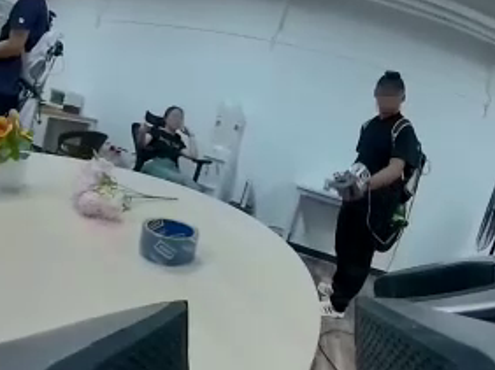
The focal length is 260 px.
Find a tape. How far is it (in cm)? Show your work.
Location: (169, 242)
Edges: (141, 239), (195, 245)
Span in pixels = sqrt((195 - 141)^2 + (245 - 239)^2) = 54 px
Real span: about 8.4 cm
Depth = focal length * real span / span in pixels = 260 * 8.4 / 54 = 40.4 cm
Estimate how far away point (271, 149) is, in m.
2.89
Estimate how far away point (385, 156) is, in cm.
162.0
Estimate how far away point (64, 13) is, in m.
3.33
